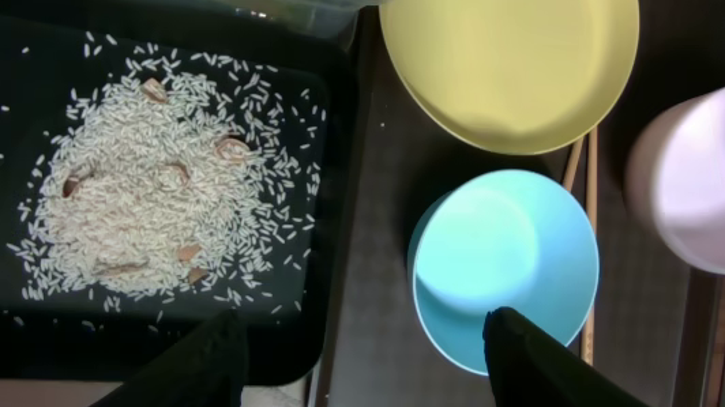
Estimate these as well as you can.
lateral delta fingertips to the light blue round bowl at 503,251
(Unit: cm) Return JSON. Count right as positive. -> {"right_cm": 10}
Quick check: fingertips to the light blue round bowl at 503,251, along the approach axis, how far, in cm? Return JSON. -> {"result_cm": 18}
